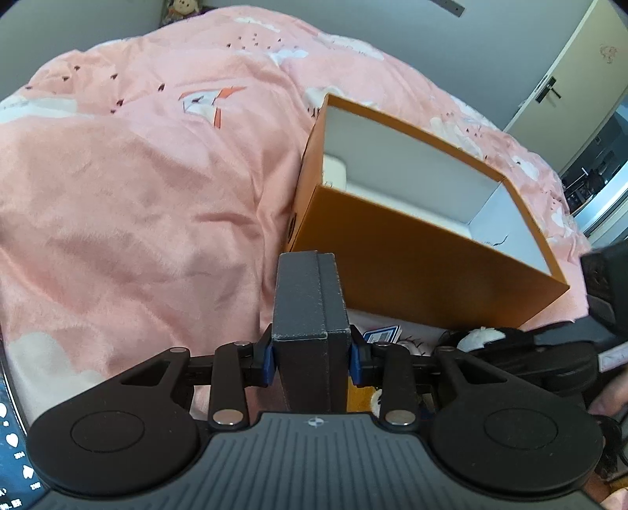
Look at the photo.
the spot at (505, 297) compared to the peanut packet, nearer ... not found
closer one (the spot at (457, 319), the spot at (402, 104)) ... the spot at (457, 319)
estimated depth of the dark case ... 11.8cm
